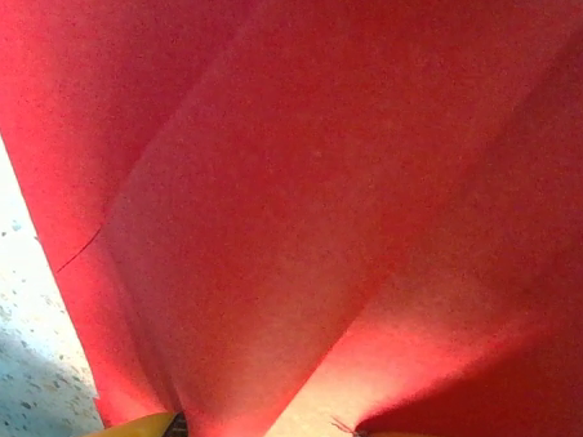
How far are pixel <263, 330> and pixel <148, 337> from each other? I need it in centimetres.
Roughly 2.6 cm.
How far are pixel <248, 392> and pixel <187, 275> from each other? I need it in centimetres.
Roughly 2.6 cm.
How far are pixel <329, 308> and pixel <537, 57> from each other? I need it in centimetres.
Roughly 4.2 cm.
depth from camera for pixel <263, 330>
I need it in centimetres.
Estimated at 8.1 cm.
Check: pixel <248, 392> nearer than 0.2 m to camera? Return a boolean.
true
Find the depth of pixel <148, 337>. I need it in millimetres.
Close to 94 mm.
